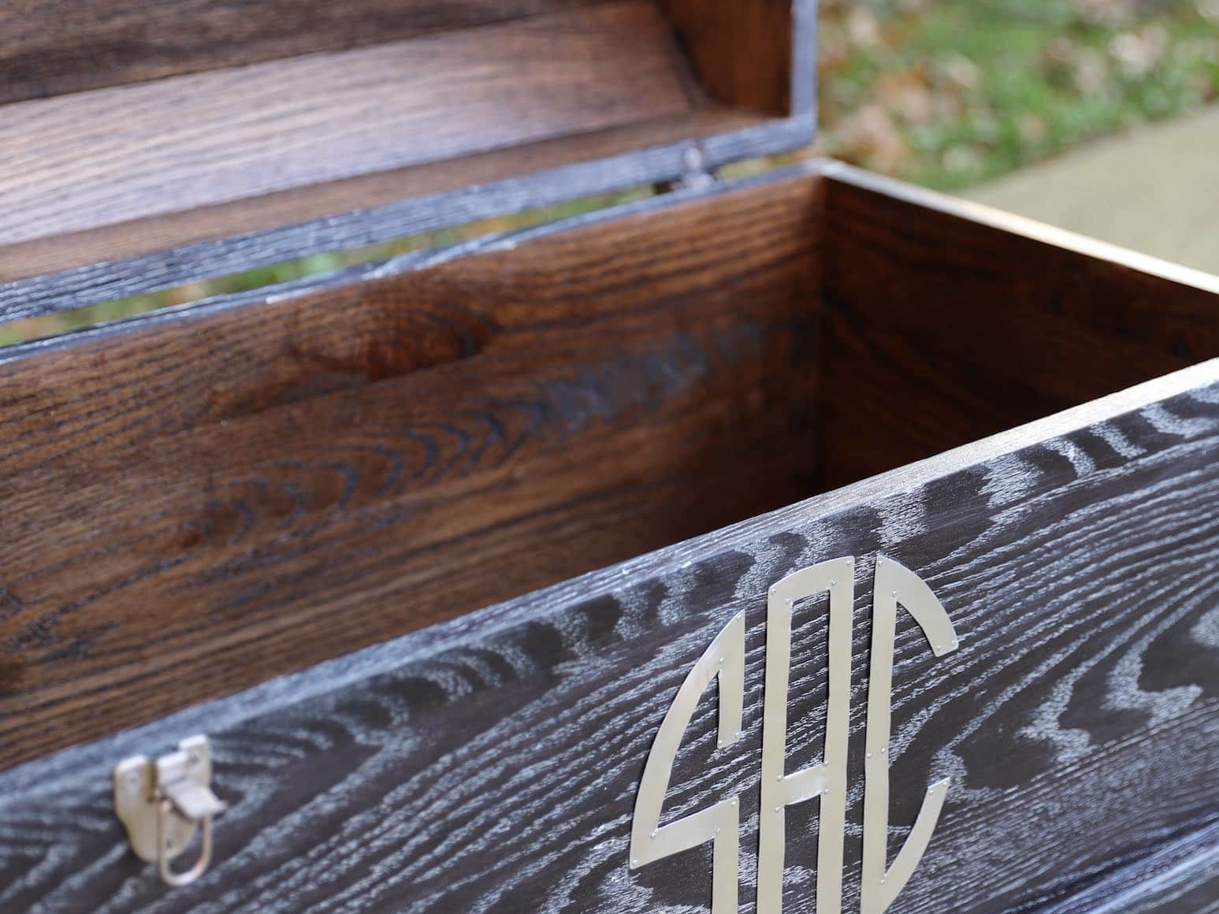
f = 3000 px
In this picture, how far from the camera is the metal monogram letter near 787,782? Roughly 1.41 m.
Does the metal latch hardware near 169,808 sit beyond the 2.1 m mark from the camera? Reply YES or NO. NO.
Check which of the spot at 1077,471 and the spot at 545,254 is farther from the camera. The spot at 545,254.
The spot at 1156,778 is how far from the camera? Roughly 1.59 m.
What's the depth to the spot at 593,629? Roughly 1.32 m.
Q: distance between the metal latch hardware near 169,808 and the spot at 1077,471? Roughly 0.49 m.
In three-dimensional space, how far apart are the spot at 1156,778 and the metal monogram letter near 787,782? Roughly 0.27 m.
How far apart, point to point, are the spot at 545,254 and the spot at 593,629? Roughly 0.48 m.
